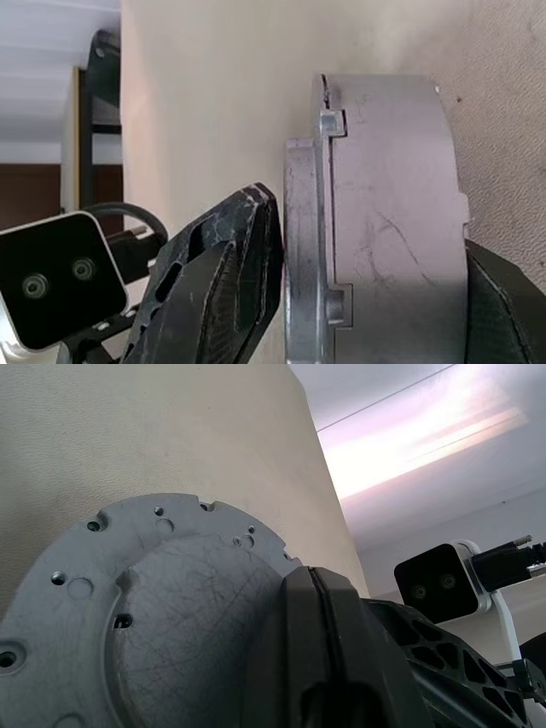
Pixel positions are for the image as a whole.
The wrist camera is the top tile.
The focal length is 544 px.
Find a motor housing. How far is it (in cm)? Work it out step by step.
Location: (397, 263)
Edge pixels: (285, 262), (467, 262)
Size in pixels = 467 − 285 = 182 px
Physical size ≈ 3.0 cm
Distance from the camera = focal length × physical size ÷ size in pixels = 544 × 3.0 ÷ 182 = 9.0 cm
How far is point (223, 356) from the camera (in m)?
0.07
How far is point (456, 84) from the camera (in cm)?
14.6
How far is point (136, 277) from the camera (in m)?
0.21
